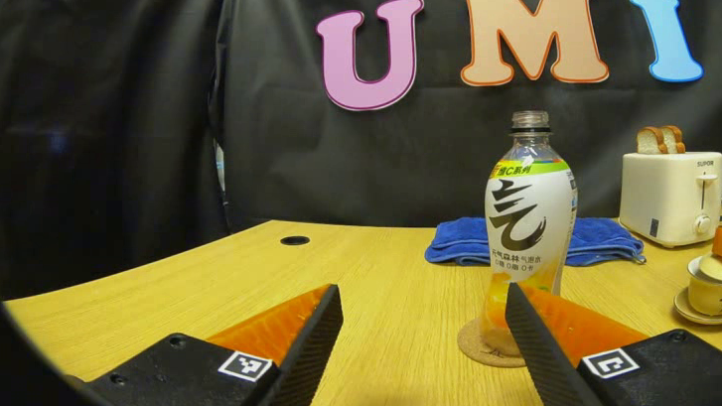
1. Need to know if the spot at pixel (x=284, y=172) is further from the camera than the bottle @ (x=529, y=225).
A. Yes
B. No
A
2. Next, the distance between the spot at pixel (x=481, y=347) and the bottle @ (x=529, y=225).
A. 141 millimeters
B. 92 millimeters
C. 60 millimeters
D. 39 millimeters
A
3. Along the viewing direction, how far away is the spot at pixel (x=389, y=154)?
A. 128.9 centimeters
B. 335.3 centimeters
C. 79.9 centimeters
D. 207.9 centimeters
C
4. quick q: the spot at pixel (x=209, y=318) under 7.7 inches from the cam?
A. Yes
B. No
B
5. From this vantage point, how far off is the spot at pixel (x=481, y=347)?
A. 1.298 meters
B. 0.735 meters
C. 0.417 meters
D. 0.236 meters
D
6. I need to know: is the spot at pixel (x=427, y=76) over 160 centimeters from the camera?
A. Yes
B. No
B
